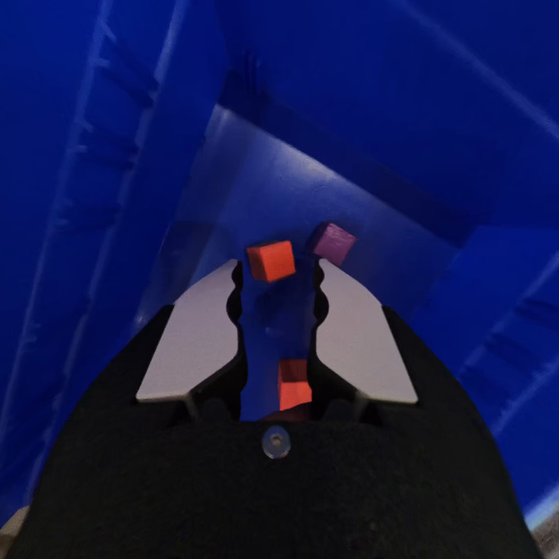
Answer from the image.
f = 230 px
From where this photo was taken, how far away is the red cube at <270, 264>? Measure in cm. around 13.5 cm
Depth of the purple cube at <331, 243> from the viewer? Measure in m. around 0.137 m
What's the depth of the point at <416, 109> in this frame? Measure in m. around 0.089 m
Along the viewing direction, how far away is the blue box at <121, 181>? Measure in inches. around 3.5 in
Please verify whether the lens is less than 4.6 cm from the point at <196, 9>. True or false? false
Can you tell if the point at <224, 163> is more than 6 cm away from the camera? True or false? true
